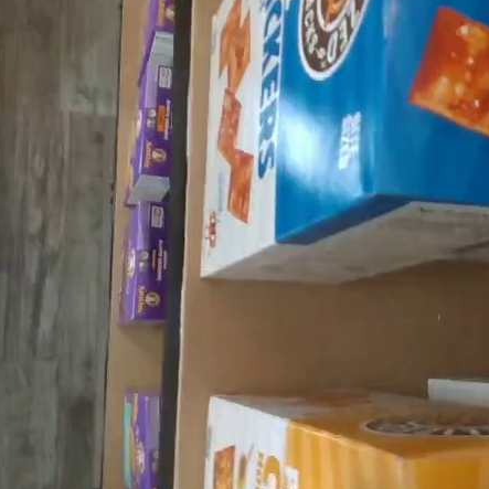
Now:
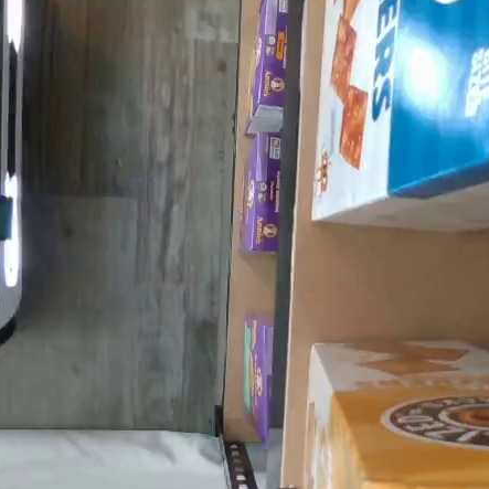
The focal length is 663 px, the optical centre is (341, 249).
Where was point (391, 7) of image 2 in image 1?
[272, 82]
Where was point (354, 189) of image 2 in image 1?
[244, 241]
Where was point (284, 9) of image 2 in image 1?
[164, 84]
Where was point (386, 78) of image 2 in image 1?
[271, 142]
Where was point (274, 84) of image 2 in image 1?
[155, 154]
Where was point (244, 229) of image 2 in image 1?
[124, 299]
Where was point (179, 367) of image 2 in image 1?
[52, 450]
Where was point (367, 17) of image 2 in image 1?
[250, 90]
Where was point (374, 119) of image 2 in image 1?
[260, 177]
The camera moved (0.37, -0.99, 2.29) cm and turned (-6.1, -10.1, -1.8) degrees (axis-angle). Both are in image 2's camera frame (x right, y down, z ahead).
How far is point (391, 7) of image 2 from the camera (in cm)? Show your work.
In image 1: (272, 82)
Lens distortion: small
With the camera's turn undone = (272, 82) rotated by (6.1, 10.1, 1.8) degrees = (396, 5)
Disparity in x = 396 - 391 = 5 px, too small to triangulate
Depth by eye ~ 20.3 cm
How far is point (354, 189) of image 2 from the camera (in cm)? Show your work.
In image 1: (244, 241)
Lens distortion: small
With the camera's turn undone = (244, 241) rotated by (6.1, 10.1, 1.8) degrees = (363, 169)
Disparity in y = 169 - 189 = -20 px
Pixels from centre = 169 - 249 = -80 px
Depth = (focal length * move down - pixels from centre * move ahead) / disparity = (663 * (-0.99) - (-80) * 2.29) / (-20) = (-656.37 - (-183.2)) / (-20) = -473.17 / (-20) = 23.7 cm
